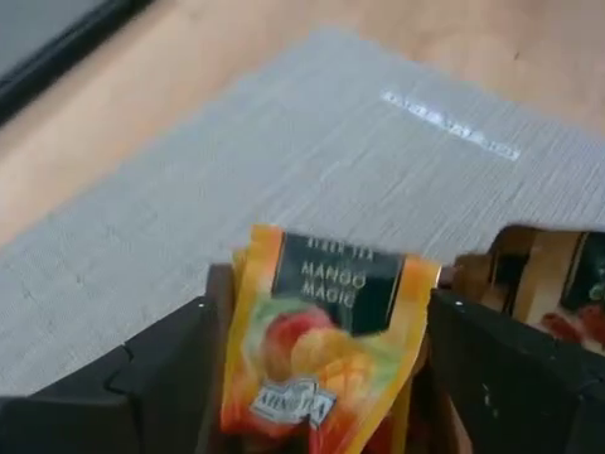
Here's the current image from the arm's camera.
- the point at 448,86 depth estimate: 30 cm
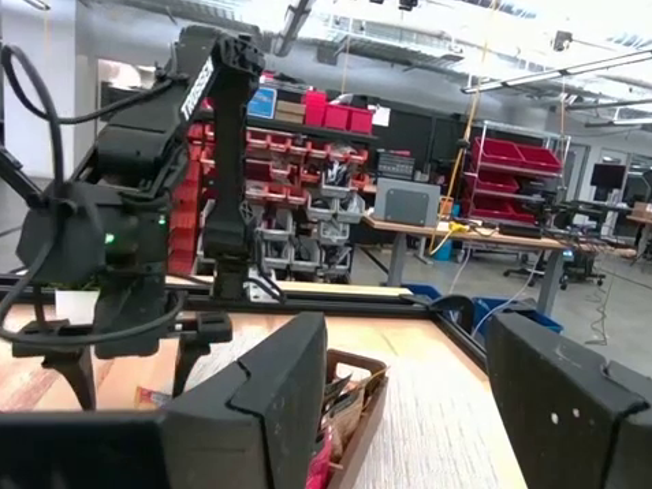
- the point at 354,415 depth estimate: 43 cm
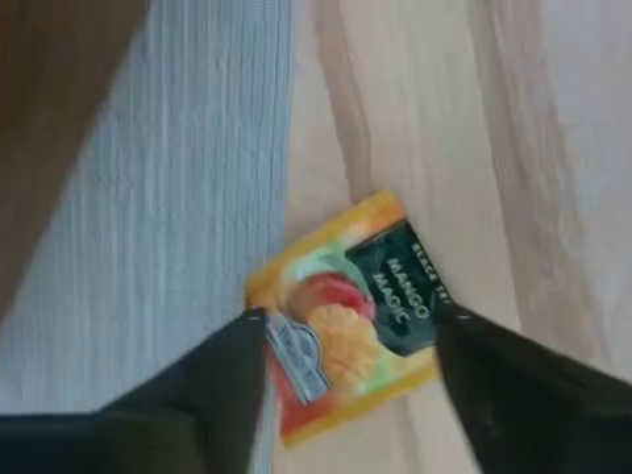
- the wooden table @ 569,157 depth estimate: 13 cm
